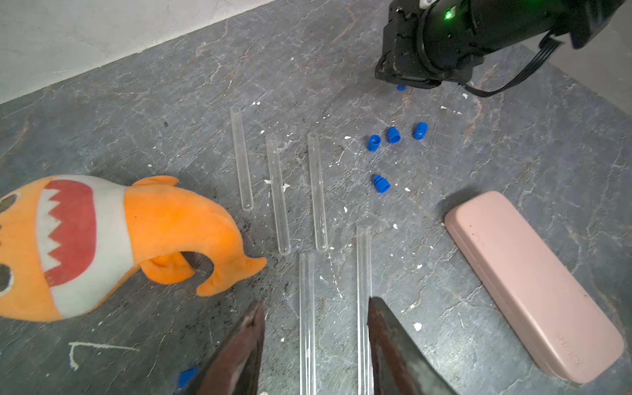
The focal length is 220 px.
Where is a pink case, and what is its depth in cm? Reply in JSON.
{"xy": [571, 339], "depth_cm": 19.6}
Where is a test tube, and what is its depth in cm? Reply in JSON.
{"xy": [271, 139], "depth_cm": 31.4}
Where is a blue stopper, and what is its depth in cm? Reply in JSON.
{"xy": [382, 185], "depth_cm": 27.5}
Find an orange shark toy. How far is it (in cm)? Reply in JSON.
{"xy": [84, 229], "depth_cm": 18.0}
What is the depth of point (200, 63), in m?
0.375
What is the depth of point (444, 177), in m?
0.294
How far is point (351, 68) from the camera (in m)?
0.373
